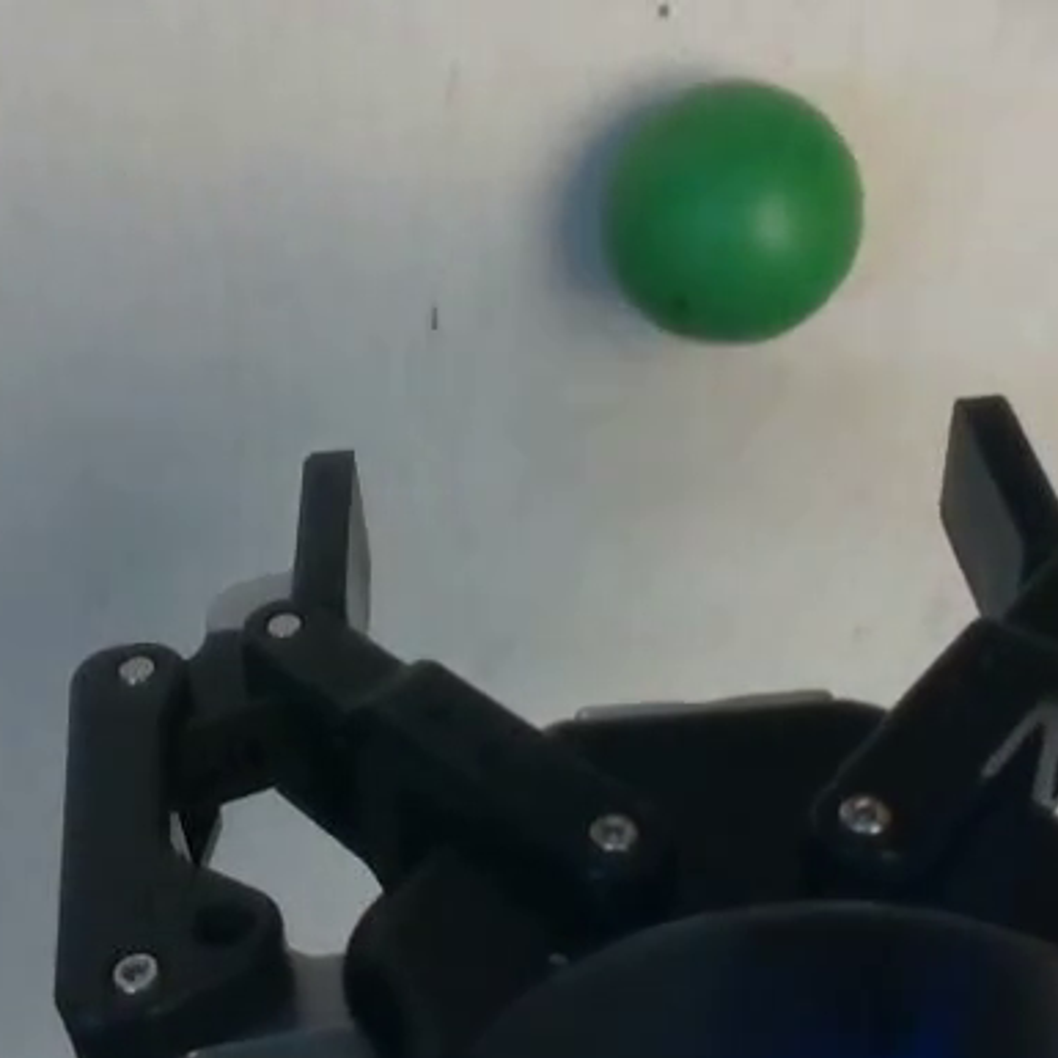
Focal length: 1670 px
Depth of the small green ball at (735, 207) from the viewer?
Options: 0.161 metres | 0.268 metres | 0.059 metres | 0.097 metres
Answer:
0.268 metres
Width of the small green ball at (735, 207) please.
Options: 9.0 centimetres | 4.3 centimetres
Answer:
4.3 centimetres
